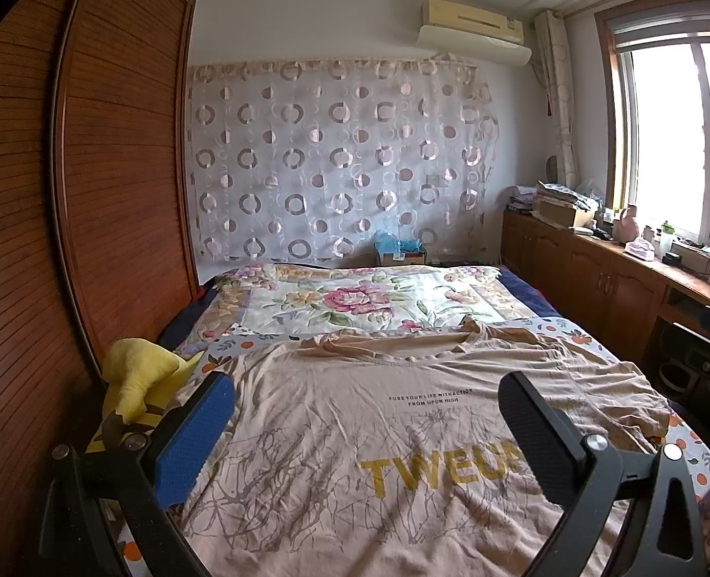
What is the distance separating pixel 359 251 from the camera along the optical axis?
2.18 meters

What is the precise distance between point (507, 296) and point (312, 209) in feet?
4.42

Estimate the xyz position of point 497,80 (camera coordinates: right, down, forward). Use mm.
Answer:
(1033, -1536, 1788)

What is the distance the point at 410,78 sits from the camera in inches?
69.46

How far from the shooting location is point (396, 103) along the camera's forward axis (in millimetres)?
1829

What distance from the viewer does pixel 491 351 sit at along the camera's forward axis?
430 mm

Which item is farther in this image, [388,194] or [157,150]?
[388,194]

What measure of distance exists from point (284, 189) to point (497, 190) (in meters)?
1.52

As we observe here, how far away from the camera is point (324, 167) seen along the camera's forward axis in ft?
6.42

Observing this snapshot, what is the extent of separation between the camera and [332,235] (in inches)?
83.57

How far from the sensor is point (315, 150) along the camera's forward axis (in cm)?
190.7

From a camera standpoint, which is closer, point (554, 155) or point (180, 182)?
point (180, 182)

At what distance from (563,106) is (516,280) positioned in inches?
54.78

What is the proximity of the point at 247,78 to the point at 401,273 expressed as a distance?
5.343 feet

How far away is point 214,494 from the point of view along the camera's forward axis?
219 millimetres

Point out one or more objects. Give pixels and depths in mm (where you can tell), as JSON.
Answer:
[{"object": "beige T-shirt", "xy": [374, 435], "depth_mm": 300}, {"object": "wooden wardrobe", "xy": [67, 226]}, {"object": "yellow plush toy", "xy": [138, 379], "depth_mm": 425}, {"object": "floral quilt", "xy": [353, 302], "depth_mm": 1219}]

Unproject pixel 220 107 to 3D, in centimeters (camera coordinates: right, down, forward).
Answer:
(-90.7, -120.3, 172.3)

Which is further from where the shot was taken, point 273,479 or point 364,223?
point 364,223
